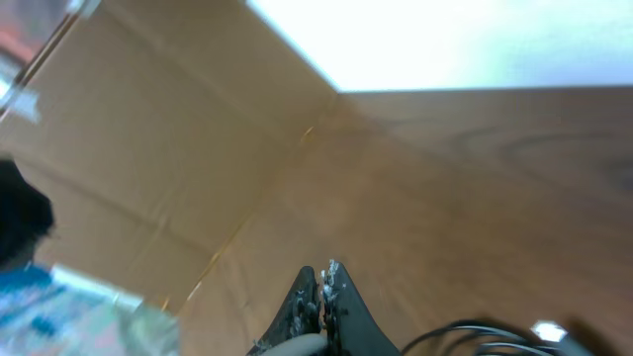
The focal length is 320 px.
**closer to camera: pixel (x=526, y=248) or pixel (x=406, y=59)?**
pixel (x=526, y=248)

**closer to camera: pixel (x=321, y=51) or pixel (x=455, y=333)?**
pixel (x=455, y=333)

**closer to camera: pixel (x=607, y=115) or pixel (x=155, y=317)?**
pixel (x=607, y=115)

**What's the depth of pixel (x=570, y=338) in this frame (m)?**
0.254 m

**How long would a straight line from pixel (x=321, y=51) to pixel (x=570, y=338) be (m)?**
0.718 m

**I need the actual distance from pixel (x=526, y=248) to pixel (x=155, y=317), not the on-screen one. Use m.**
0.947 m

